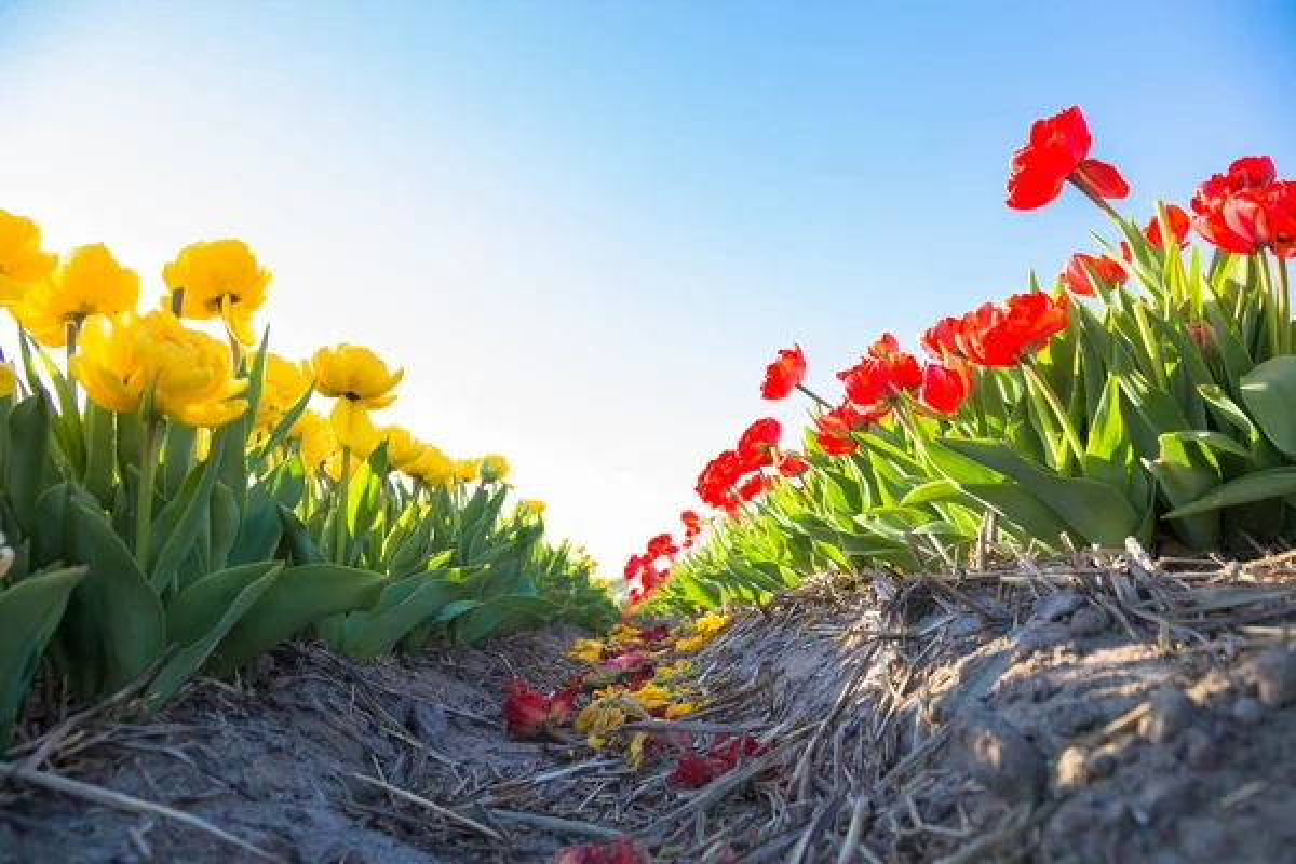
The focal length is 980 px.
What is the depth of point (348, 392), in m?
0.771
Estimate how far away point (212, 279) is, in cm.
67.2
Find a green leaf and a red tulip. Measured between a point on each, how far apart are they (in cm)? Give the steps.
Green leaf: pixel (1061, 493), depth ≈ 66.7 cm
Red tulip: pixel (1059, 163), depth ≈ 74.1 cm
Difference across the image ≈ 24.8 cm
Depth difference = 74.1 - 66.7 = 7.4 cm
Distance = √(difference across the image² + depth difference²) = √(24.8² + 7.4²) = 25.9 cm
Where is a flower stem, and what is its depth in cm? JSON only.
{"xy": [145, 493], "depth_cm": 53.1}
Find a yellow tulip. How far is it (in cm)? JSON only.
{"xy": [160, 363], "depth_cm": 49.3}
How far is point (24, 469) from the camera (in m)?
0.527
